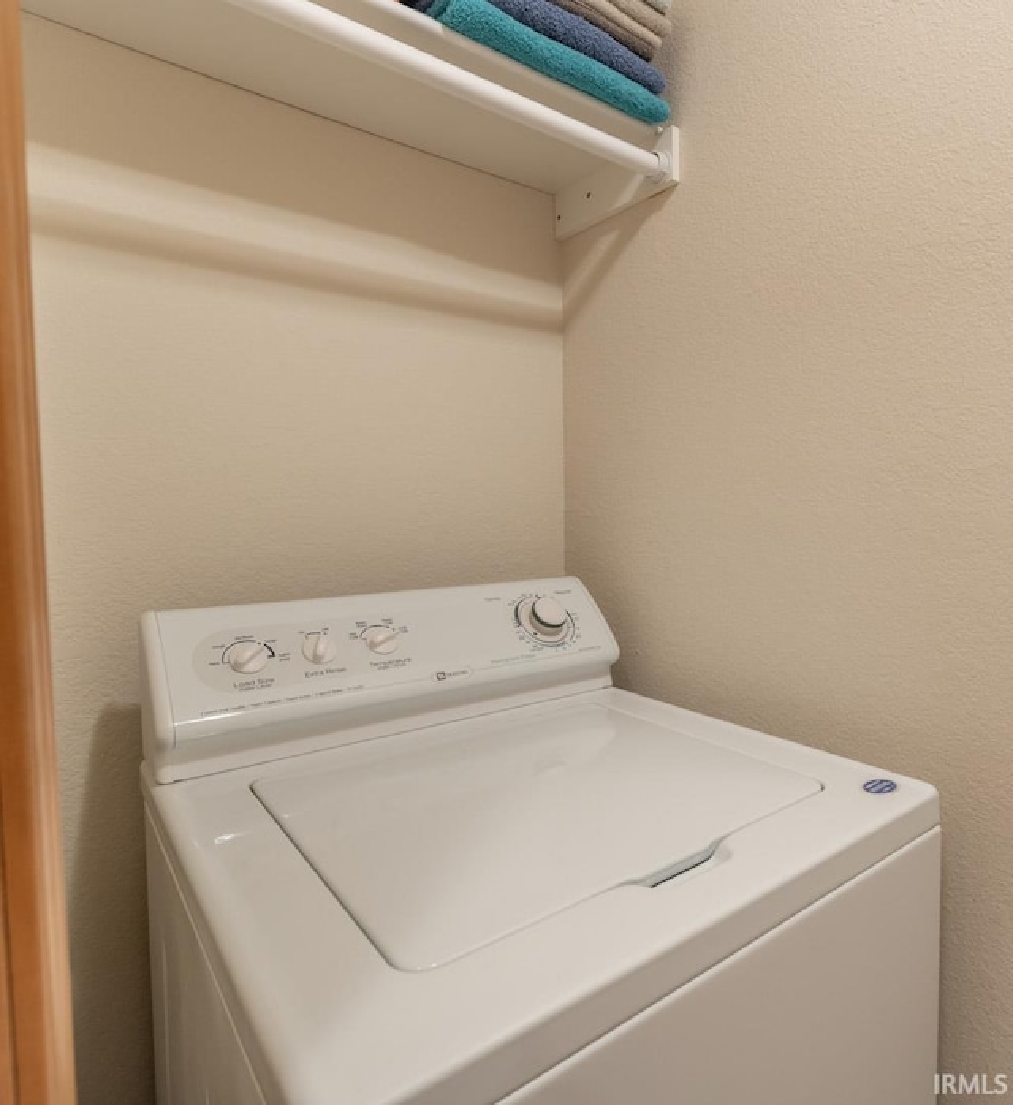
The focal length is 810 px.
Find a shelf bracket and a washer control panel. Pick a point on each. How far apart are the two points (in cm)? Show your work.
Shelf bracket: pixel (614, 189), depth ~ 124.1 cm
Washer control panel: pixel (364, 654), depth ~ 99.1 cm
Offset in the image plane ~ 75.9 cm
Depth offset = 124.1 - 99.1 = 25.0 cm
Total distance = sqrt(offset in the image plane**2 + depth offset**2) = sqrt(75.9**2 + 25.0**2) = 79.9 cm
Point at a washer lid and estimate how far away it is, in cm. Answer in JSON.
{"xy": [515, 819], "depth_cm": 78.0}
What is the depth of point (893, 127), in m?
0.92
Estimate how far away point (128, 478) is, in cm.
100.6
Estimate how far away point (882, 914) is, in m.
0.77
